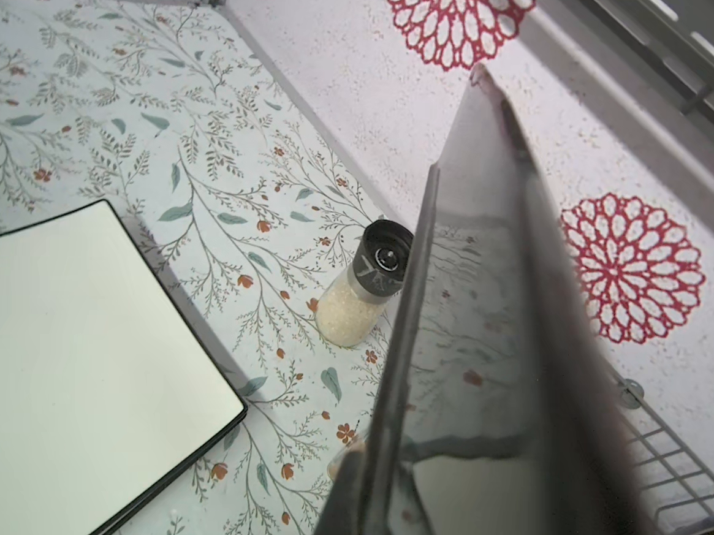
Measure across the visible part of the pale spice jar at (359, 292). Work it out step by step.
True span ≈ 13.4 cm
Edges: (329, 340), (403, 227)
Span in pixels = √((403 − 329)² + (340 − 227)²) = 135 px
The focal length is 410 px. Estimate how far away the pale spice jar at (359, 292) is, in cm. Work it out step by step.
Depth = focal length × true span ÷ span in pixels = 410 × 13.4 ÷ 135 = 40.7 cm
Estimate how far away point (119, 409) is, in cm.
28.4
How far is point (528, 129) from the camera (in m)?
0.49
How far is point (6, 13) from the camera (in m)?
0.47
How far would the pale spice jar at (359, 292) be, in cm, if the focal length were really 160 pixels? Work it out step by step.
Depth = focal length × true span ÷ span in pixels = 160 × 13.4 ÷ 135 = 15.9 cm
